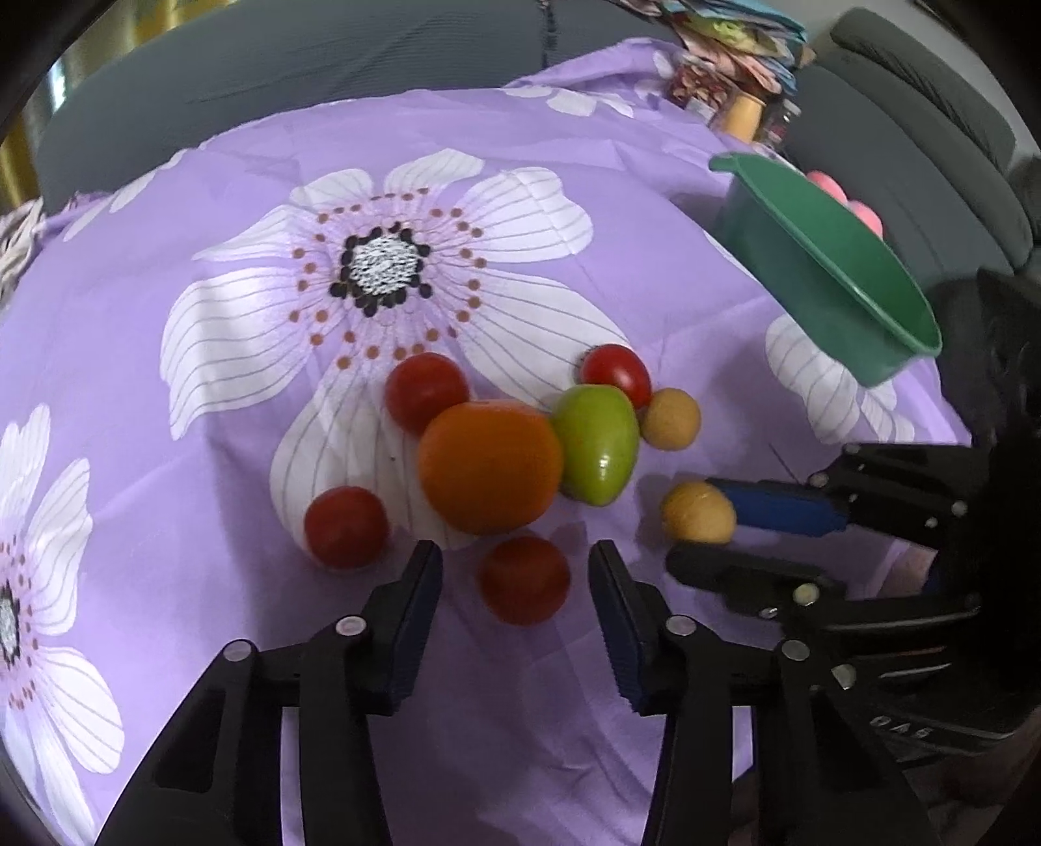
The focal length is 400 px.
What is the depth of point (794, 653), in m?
0.061
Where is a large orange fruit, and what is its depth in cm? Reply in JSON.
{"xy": [493, 456], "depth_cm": 11.2}
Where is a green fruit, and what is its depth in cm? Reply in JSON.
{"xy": [594, 418], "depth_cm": 13.2}
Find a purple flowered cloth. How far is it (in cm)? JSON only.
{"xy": [200, 345], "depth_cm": 11.9}
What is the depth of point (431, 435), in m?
0.115
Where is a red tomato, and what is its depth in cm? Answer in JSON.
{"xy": [345, 524], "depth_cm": 11.2}
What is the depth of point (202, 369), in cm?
11.4
